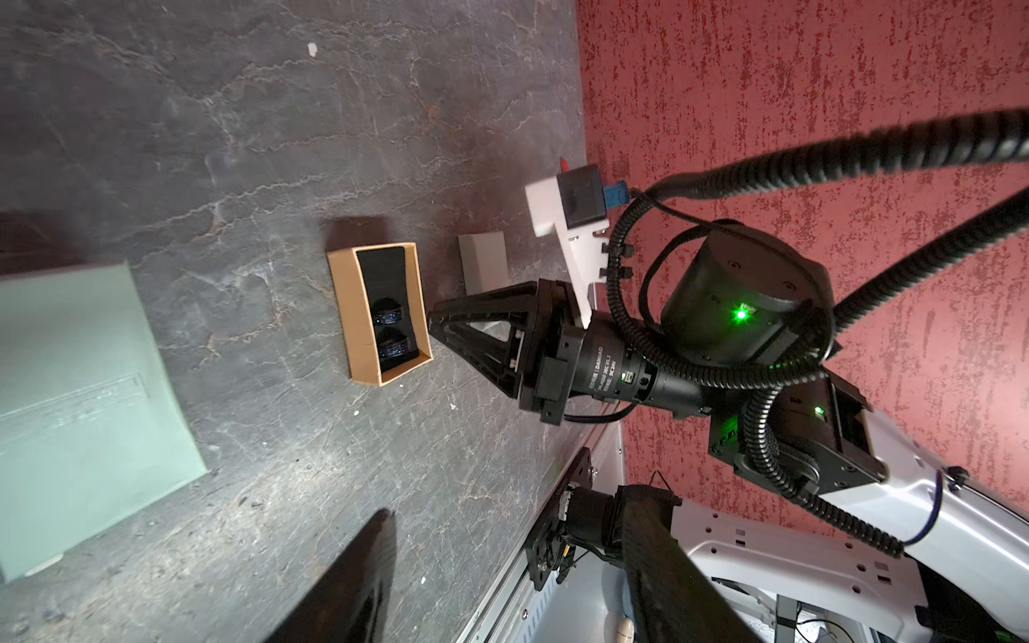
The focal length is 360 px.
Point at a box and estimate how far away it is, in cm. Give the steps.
Position in the image: (370, 269)
Opposite edges: (341, 321), (423, 304)
Size in pixels = √((423 − 341)² + (321 − 304)²) = 84 px
Actual size ≈ 5.2 cm
Distance = focal length × actual size ÷ size in pixels = 360 × 5.2 ÷ 84 = 22.3 cm
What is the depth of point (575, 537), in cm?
46.8
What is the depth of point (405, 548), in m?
0.27
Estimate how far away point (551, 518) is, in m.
0.46
